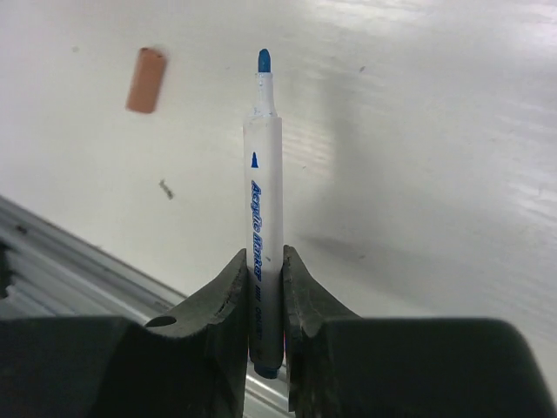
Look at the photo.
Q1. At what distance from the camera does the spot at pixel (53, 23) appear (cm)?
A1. 20.4 cm

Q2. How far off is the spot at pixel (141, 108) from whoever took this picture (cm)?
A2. 18.6 cm

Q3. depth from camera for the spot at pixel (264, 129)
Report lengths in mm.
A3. 105 mm

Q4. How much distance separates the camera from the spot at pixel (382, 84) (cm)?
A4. 13.0 cm

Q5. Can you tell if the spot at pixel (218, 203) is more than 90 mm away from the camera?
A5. Yes

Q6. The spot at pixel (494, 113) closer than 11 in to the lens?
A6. Yes

